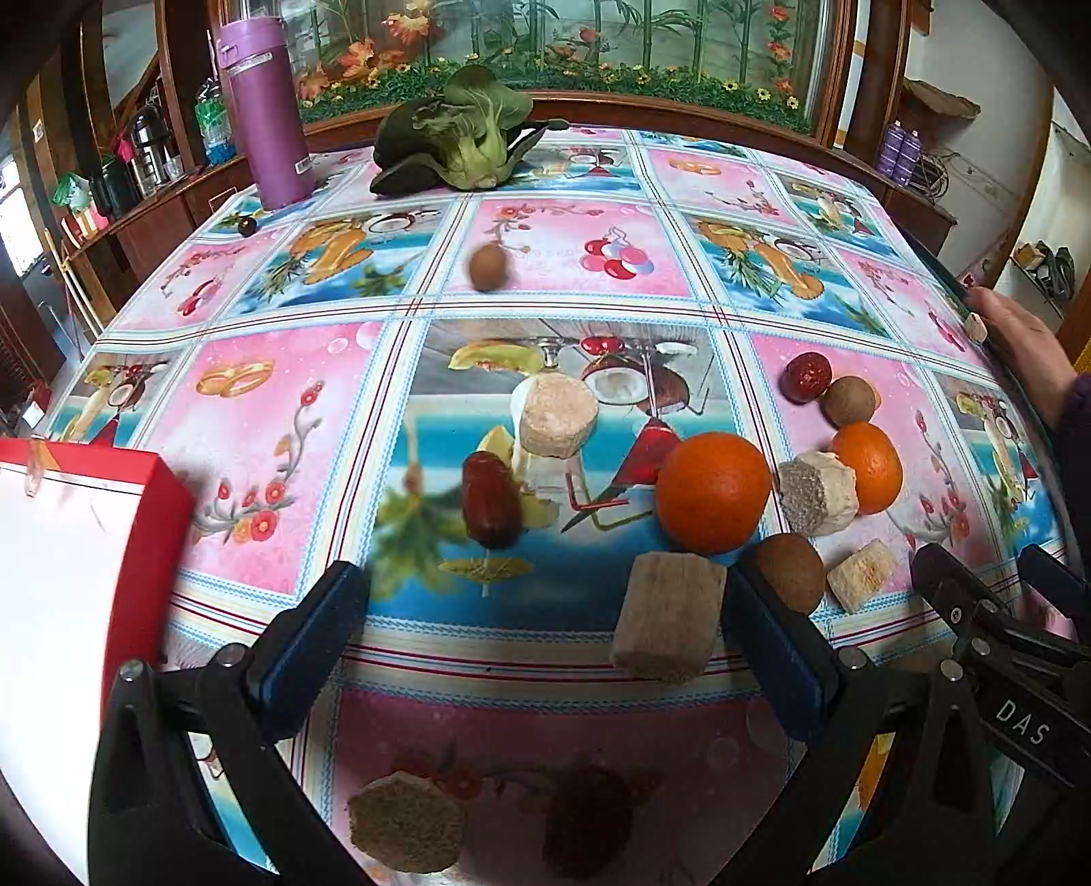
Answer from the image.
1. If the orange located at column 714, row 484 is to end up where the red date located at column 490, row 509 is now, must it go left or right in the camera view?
Left.
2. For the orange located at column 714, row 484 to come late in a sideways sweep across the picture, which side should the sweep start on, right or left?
Left.
